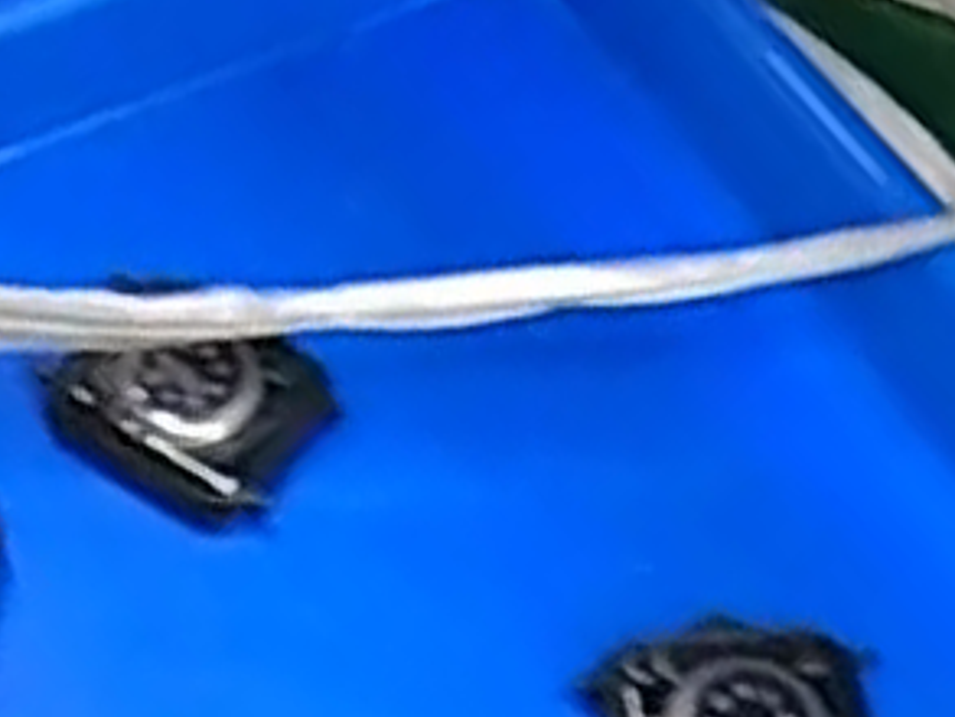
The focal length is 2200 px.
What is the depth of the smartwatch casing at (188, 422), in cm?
37.6
